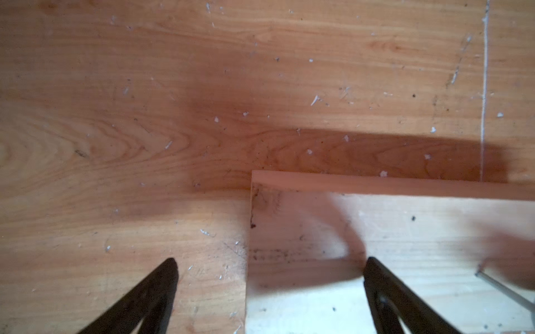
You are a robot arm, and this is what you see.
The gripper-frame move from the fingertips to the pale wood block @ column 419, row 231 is 7.4 cm to the right, 1.6 cm up and 0.7 cm forward.
